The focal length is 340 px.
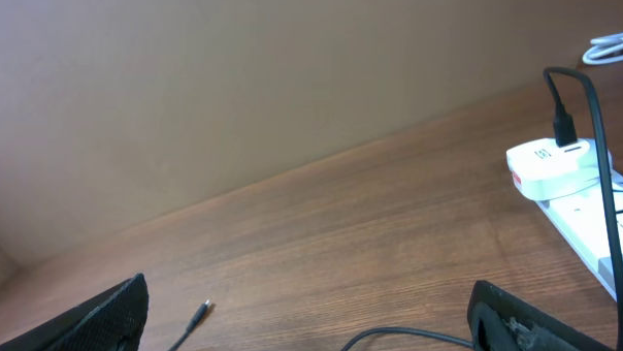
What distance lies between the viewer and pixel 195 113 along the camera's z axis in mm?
621

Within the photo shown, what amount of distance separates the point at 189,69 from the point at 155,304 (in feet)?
1.258

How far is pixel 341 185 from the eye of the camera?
0.525 m

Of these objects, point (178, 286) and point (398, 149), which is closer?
point (178, 286)

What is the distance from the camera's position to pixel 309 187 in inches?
22.26

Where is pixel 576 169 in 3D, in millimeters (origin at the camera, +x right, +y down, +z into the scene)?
(218, -5, 274)

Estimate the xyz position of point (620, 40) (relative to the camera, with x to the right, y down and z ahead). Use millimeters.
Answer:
(452, -197, 489)

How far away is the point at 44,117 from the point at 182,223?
343mm

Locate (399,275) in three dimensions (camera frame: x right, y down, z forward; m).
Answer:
(0.086, 0.097, 0.325)

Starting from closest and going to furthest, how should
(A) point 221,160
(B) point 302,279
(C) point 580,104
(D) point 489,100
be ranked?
(B) point 302,279
(C) point 580,104
(D) point 489,100
(A) point 221,160

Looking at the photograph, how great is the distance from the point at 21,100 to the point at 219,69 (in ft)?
1.344

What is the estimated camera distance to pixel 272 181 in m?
0.654

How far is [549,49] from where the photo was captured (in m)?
0.515

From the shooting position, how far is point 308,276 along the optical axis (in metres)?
0.380

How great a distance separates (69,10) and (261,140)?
38.2 cm

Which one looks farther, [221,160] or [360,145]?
[221,160]

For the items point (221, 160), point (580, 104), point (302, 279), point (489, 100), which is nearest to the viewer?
point (302, 279)

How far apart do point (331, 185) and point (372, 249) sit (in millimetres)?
184

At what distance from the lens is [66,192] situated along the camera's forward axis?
2.446ft

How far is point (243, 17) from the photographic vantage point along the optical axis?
20.85 inches

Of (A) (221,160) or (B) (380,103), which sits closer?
(B) (380,103)

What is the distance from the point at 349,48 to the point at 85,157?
0.583 meters

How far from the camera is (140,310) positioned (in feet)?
0.302
